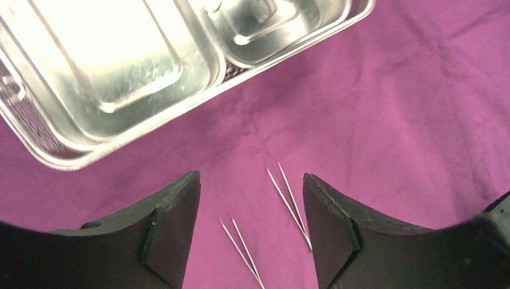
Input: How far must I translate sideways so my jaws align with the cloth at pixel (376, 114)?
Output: right: 6.8 inches
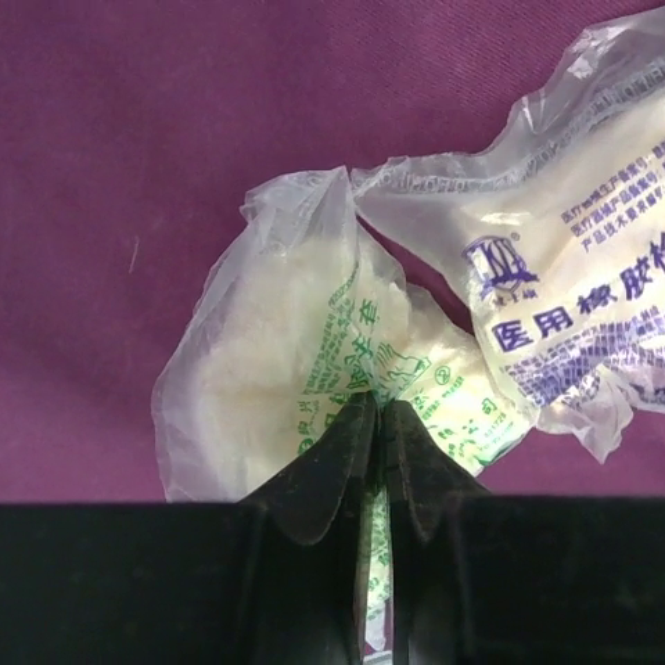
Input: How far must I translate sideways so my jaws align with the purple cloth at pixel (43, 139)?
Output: left: 2.8 inches
